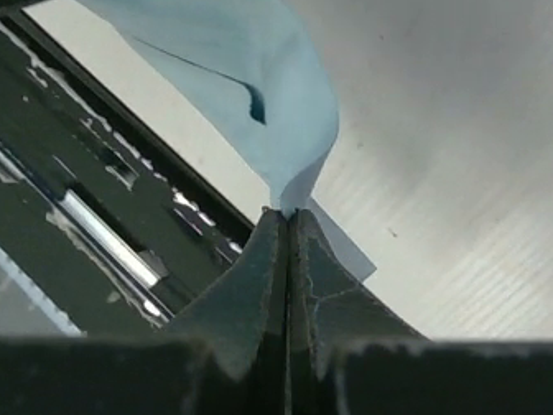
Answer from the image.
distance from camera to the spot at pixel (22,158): 355 millimetres.
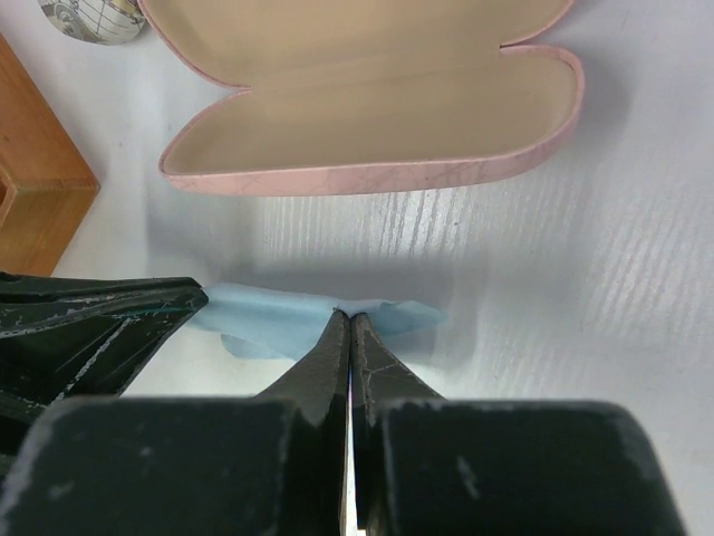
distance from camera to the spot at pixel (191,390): 272 millimetres.
